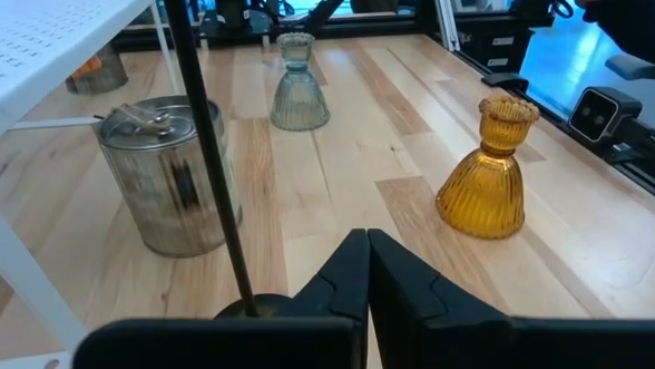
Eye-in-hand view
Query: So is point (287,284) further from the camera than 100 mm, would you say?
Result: Yes.
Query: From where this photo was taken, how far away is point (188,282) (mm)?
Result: 261 mm.
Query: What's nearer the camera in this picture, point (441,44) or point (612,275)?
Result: Point (612,275).
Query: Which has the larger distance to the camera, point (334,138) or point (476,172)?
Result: Point (334,138).
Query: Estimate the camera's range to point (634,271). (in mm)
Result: 260 mm.
